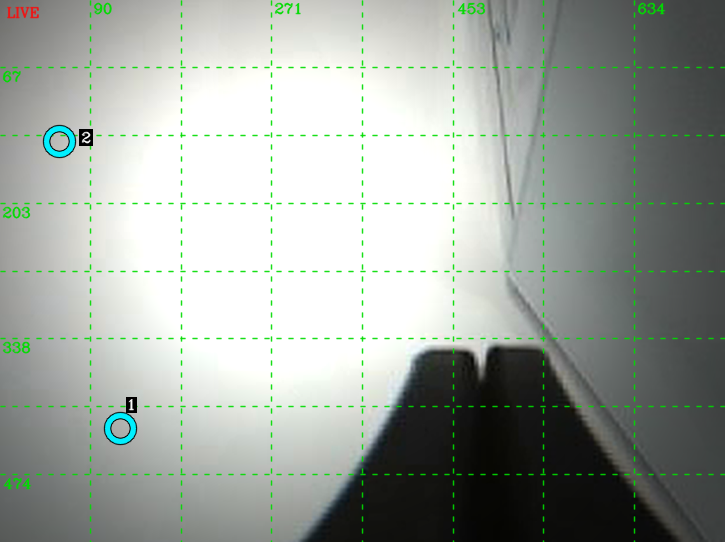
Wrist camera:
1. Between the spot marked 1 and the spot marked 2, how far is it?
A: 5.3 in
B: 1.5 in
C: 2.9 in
A
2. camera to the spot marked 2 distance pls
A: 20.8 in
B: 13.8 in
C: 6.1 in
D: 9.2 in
A
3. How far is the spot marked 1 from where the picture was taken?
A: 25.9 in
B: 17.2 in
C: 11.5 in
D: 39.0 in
B
